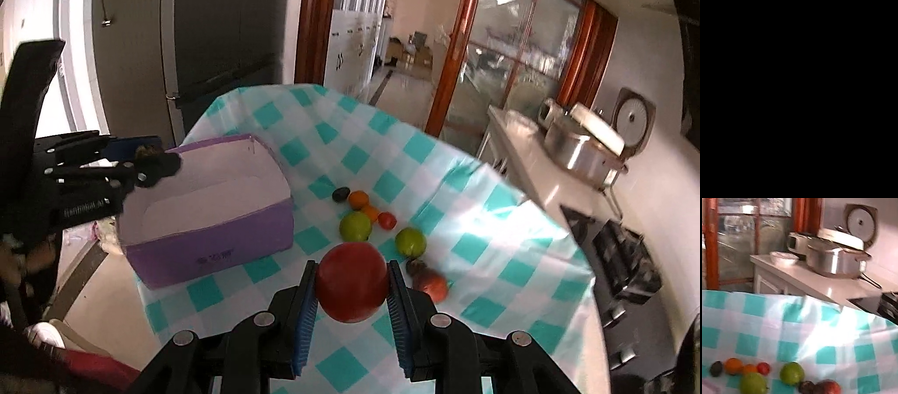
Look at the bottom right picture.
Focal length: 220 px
> How do the kitchen counter near (820, 280) and the dark fruit near (715, 369) compare, which is closer to the camera?
The dark fruit.
> What's the depth of the table near (838, 347) in this frame?
62 centimeters.
> Which has more distance from the camera: the reddish pomegranate near (828, 393) or the spot at (878, 365)?
The spot at (878, 365).
